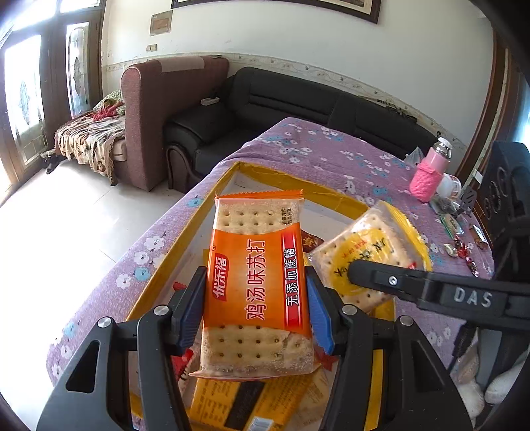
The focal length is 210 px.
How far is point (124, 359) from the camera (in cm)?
5.7
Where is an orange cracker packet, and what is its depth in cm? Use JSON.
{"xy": [256, 333], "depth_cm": 9.0}
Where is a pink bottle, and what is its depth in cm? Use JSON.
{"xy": [427, 189], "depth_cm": 39.5}
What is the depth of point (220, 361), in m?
0.082
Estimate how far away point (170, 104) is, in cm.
108.9
